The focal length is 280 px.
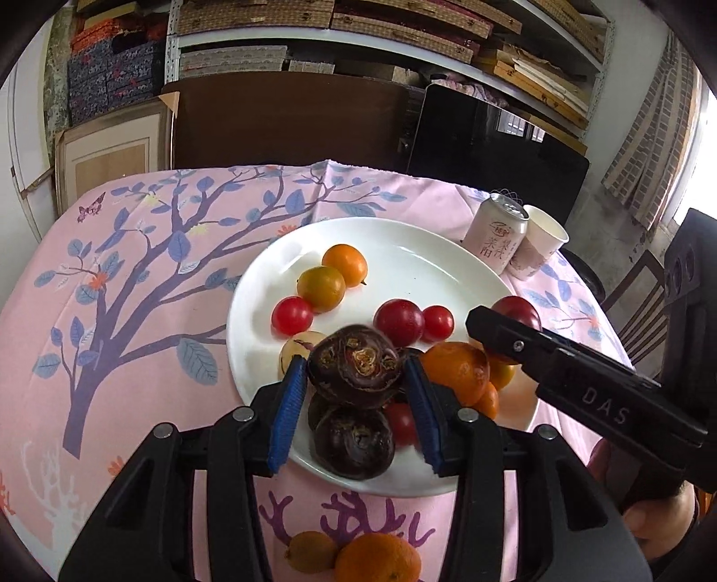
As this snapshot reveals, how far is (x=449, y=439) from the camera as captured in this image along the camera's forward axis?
2.65 inches

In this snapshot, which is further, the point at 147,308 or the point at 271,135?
the point at 271,135

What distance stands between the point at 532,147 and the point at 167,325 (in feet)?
4.22

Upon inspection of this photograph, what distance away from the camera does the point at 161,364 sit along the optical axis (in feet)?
0.55

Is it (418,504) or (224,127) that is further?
(224,127)

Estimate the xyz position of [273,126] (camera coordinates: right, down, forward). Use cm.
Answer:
(-28.1, -58.2, 79.5)

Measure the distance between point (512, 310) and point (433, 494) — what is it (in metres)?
0.12

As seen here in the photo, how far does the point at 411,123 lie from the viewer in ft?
2.81

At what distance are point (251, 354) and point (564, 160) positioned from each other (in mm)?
1430

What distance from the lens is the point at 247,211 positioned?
0.31 metres

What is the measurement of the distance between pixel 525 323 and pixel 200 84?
3.557 ft

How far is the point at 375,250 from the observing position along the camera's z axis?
11.01 inches

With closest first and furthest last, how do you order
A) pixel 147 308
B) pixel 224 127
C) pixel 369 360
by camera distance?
pixel 369 360 → pixel 147 308 → pixel 224 127

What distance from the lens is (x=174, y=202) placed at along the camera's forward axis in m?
0.30

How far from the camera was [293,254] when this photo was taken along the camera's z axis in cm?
24.1

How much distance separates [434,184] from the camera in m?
0.45

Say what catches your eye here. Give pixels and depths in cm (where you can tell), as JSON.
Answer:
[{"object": "dark water chestnut", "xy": [354, 370]}, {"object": "white plate", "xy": [403, 251], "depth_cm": 28.7}]

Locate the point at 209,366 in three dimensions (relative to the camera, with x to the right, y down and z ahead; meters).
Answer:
(-0.107, 0.053, 0.178)
